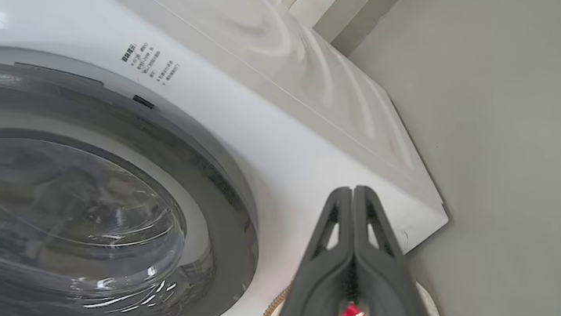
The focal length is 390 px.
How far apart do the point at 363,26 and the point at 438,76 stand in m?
0.42

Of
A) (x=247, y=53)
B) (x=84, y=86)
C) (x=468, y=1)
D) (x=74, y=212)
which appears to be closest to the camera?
(x=84, y=86)

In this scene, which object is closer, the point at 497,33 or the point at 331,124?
the point at 331,124

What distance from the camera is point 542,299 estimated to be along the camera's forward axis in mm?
413

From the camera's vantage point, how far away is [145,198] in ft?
1.71

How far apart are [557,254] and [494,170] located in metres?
0.16

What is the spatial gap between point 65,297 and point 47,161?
0.25 m

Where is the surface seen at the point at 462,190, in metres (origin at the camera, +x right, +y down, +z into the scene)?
(0.291, 0.054, 0.583)

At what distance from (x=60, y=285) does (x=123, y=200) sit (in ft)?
0.67

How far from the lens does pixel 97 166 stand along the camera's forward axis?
47.7cm

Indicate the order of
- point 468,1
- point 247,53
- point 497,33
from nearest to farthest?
point 247,53
point 497,33
point 468,1

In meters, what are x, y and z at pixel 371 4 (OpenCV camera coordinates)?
(0.266, -0.451, 1.076)

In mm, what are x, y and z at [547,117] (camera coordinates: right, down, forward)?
(388, -58, 506)

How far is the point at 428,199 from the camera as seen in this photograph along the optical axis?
55.5 centimetres

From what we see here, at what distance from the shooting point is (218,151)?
45.9 centimetres

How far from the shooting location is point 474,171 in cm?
58.0

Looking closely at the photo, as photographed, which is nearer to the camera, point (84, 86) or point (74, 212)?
point (84, 86)

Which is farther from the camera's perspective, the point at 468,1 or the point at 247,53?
the point at 468,1

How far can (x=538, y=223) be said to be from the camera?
45.4 centimetres

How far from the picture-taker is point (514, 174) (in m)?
0.51

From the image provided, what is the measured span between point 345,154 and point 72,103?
0.29m

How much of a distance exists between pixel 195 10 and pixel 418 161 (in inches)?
16.74

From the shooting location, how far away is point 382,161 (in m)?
0.54
